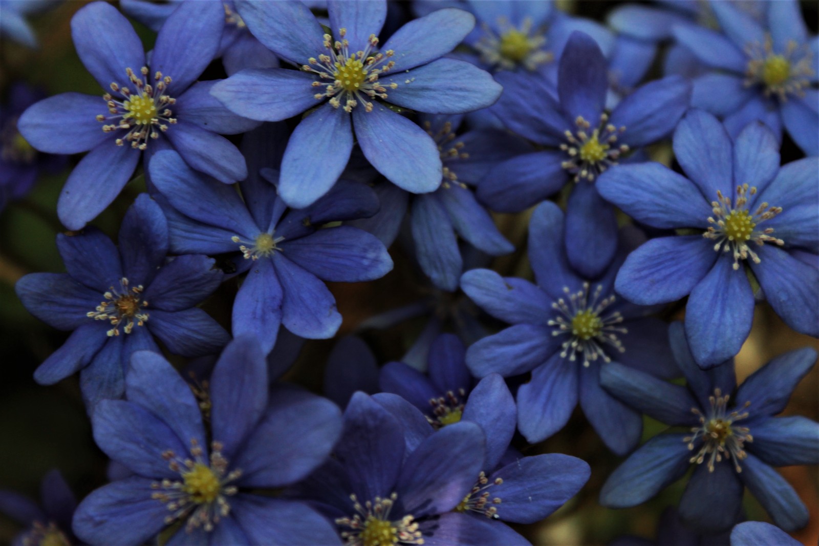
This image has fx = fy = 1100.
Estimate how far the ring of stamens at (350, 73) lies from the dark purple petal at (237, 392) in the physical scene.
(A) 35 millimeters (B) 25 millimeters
(A) 35 millimeters
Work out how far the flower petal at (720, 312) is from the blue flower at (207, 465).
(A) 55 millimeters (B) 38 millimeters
(A) 55 millimeters
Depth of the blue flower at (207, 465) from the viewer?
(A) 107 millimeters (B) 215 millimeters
(A) 107 millimeters
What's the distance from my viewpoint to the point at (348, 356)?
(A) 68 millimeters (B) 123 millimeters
(B) 123 millimeters
